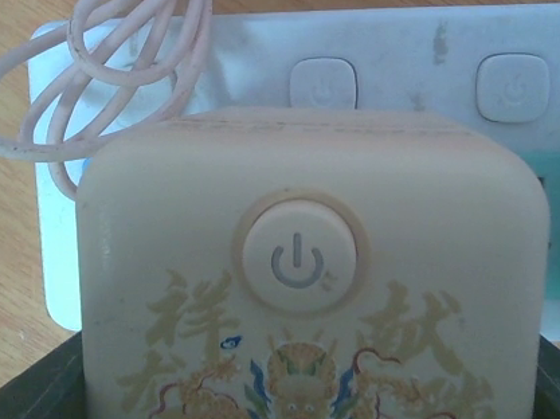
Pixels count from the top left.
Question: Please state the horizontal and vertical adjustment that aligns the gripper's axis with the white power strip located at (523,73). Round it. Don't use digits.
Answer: right: five centimetres; up: four centimetres

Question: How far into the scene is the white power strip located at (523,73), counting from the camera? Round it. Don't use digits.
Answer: twelve centimetres

